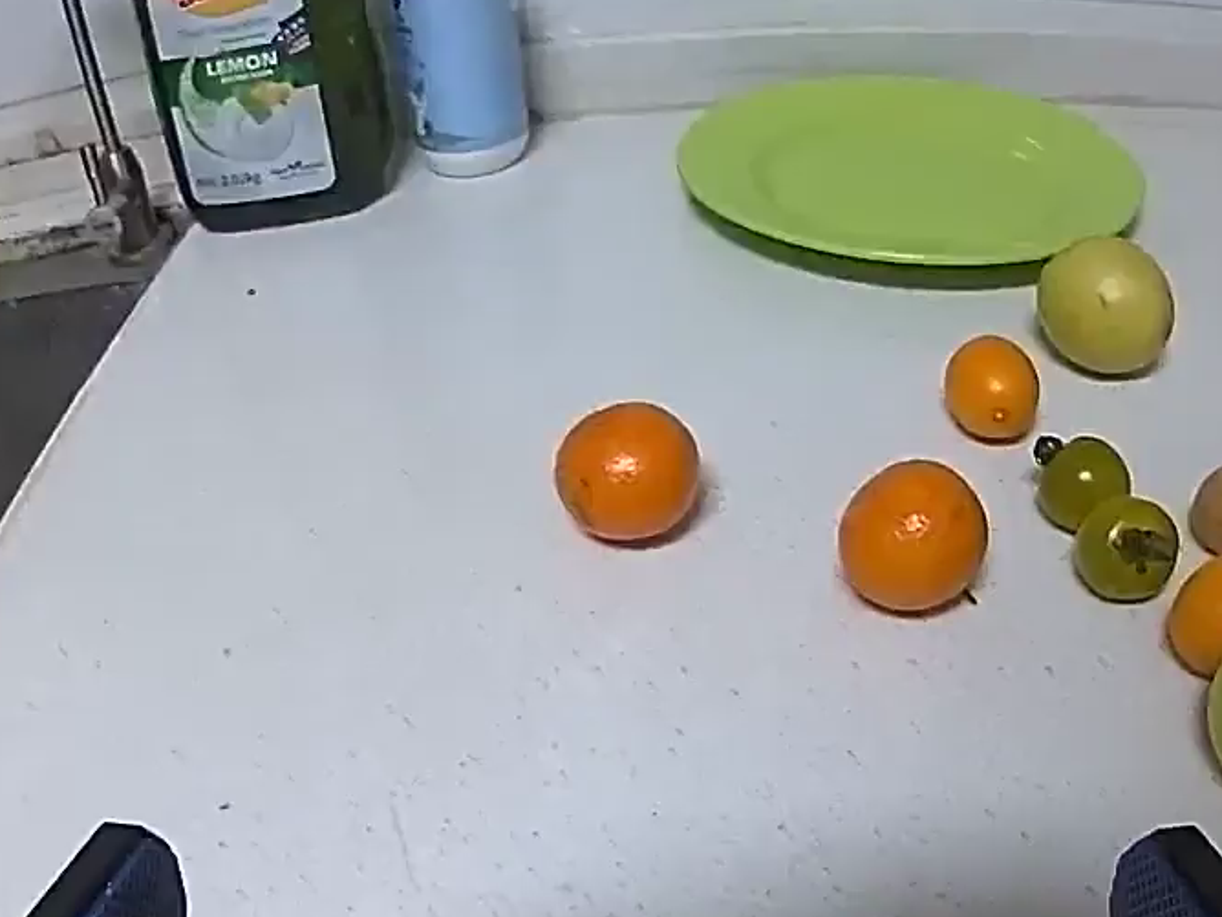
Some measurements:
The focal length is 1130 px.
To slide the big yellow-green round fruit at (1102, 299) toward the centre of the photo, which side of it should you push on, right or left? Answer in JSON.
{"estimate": "right"}

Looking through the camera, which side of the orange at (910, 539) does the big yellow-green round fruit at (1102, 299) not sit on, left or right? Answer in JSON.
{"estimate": "left"}

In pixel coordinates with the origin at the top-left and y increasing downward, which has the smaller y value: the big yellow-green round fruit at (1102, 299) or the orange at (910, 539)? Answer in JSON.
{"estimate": "the big yellow-green round fruit"}

